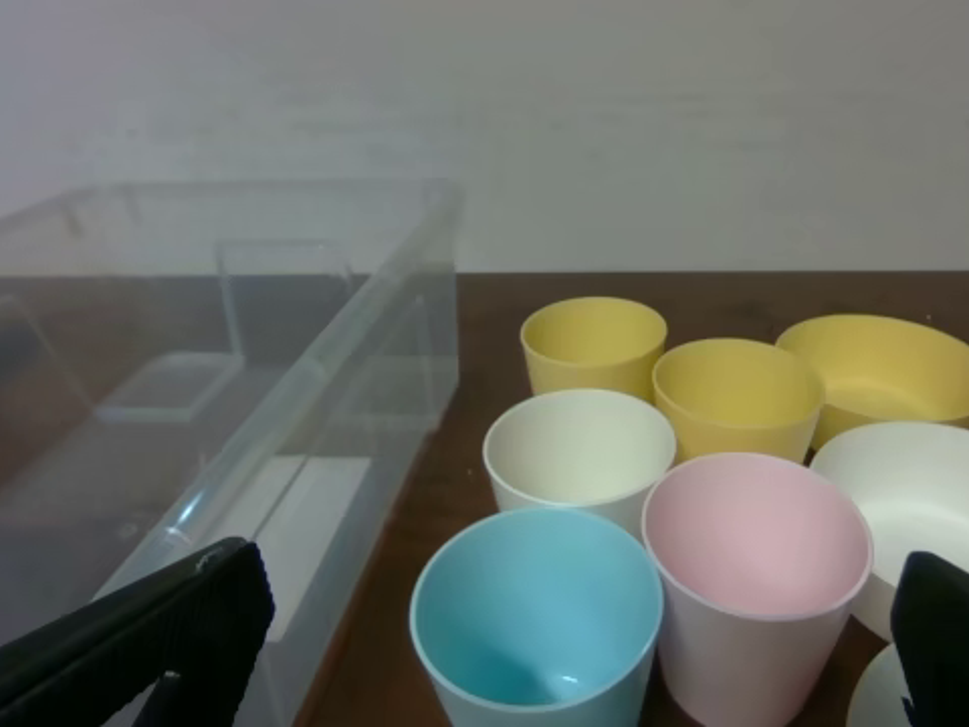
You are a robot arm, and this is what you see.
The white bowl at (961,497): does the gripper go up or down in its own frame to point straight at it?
Down.
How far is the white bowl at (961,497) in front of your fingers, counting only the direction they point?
0.195 m.
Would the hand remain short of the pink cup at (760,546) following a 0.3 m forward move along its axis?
No.
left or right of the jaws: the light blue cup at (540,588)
Left.
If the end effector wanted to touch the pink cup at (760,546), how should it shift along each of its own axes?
Right 0.074 m, then down 0.104 m, then forward 0.135 m.
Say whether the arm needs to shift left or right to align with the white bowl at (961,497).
Right.
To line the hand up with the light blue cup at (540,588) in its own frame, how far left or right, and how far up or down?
Left 0.012 m, then down 0.108 m.
